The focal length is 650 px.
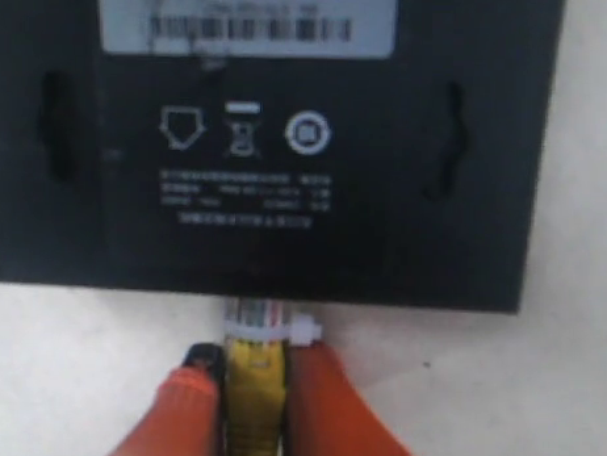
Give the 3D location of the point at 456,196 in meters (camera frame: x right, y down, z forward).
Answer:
(0.021, -0.004, 0.089)

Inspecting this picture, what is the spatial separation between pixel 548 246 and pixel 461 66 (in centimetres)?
4.9

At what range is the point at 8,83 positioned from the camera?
0.087 meters

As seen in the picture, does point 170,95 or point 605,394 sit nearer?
point 170,95

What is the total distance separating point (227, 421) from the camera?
0.111m

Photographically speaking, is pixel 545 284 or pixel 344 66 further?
pixel 545 284

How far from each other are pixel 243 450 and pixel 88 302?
0.143ft

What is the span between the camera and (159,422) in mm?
87

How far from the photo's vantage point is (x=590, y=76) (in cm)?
11.0

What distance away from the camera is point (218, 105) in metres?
0.086

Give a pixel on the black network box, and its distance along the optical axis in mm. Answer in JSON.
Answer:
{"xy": [264, 210], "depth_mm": 90}

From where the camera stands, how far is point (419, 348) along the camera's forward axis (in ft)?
0.418

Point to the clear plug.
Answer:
[267, 321]

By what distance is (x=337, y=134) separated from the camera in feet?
0.285

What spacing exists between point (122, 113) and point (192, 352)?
0.145 ft

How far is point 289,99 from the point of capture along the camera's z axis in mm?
86

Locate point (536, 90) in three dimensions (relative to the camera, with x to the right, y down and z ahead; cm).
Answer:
(3.0, -1.8, 8.5)

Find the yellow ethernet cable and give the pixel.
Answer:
(254,422)

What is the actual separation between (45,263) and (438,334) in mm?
73
